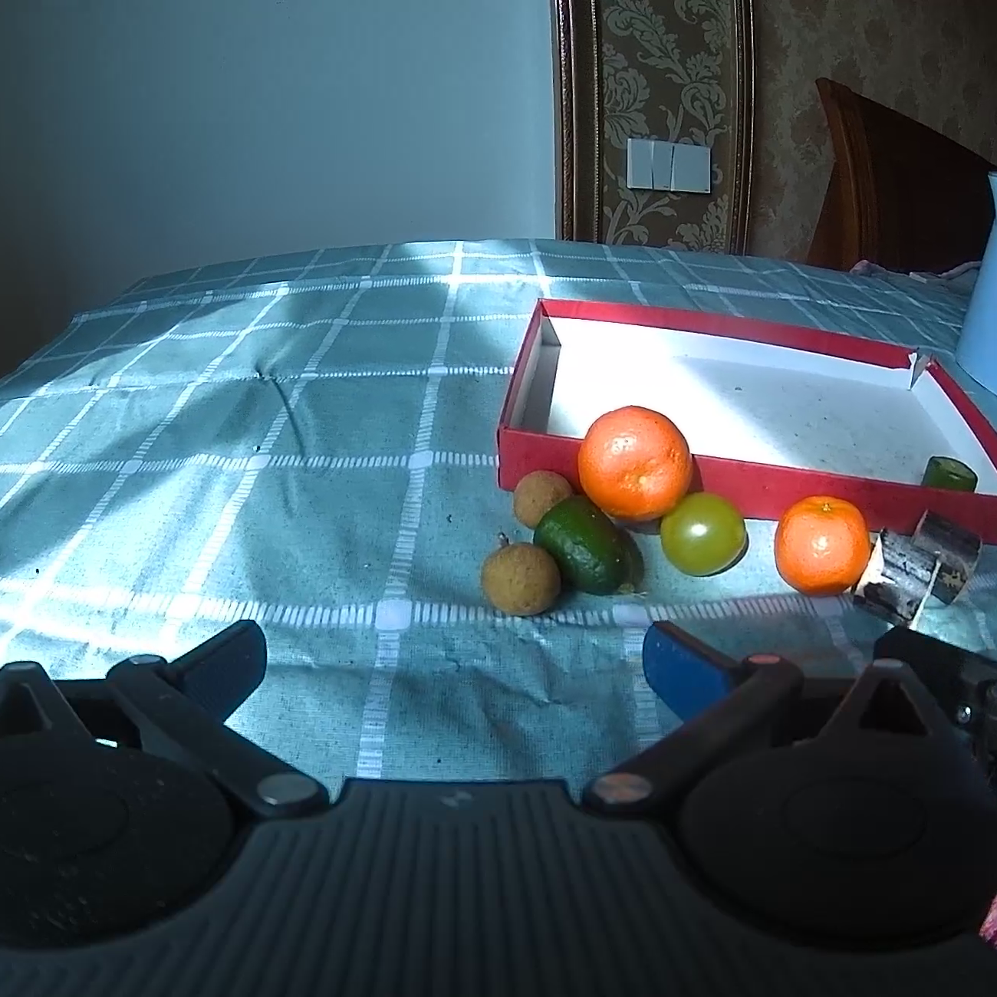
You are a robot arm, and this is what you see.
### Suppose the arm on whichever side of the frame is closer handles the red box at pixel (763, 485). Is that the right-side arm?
Yes.

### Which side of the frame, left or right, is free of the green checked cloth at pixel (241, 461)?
Right.

